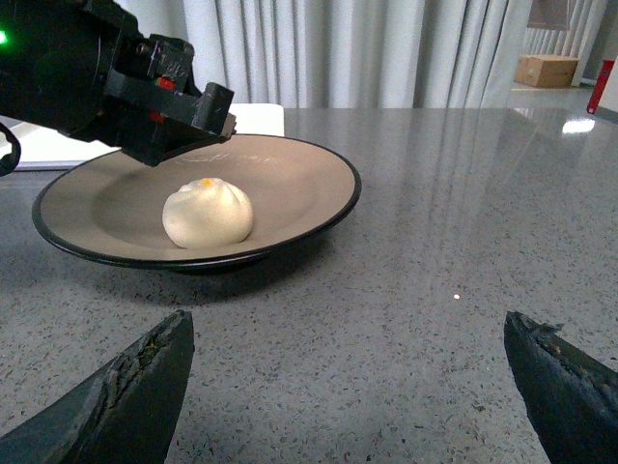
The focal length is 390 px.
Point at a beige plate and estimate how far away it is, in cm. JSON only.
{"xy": [99, 212], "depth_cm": 27.7}
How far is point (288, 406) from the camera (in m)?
0.175
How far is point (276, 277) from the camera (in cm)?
25.9
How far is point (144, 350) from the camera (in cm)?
8.0
